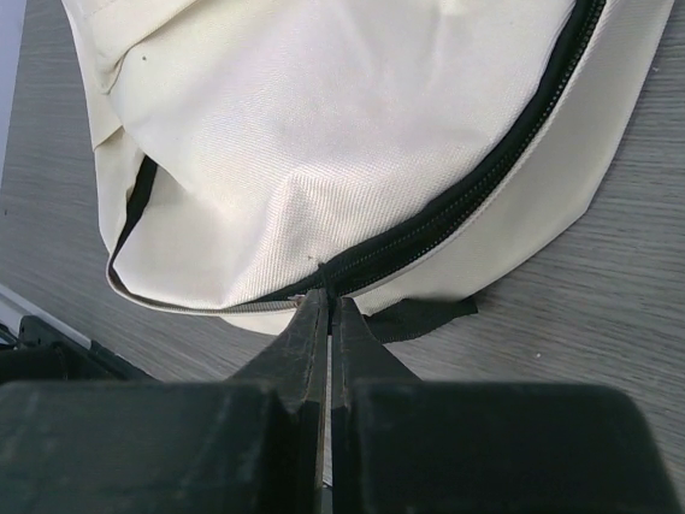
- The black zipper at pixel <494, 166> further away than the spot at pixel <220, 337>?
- No
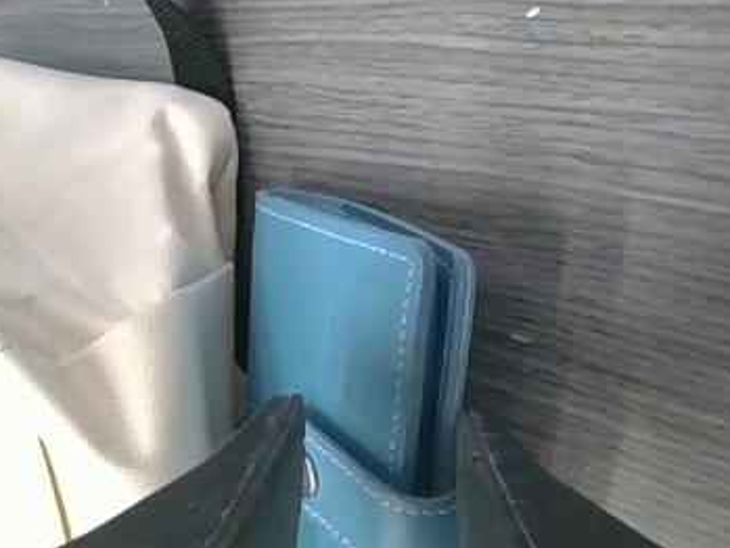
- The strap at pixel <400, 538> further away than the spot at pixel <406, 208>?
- No
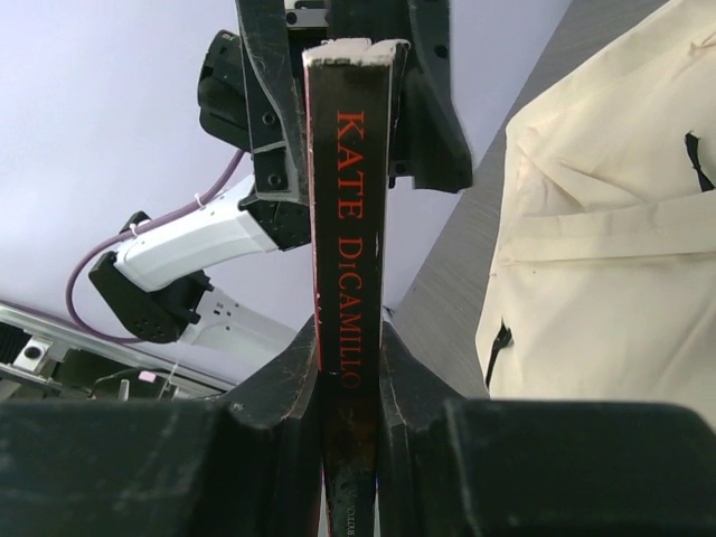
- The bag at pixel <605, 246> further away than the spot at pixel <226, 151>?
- No
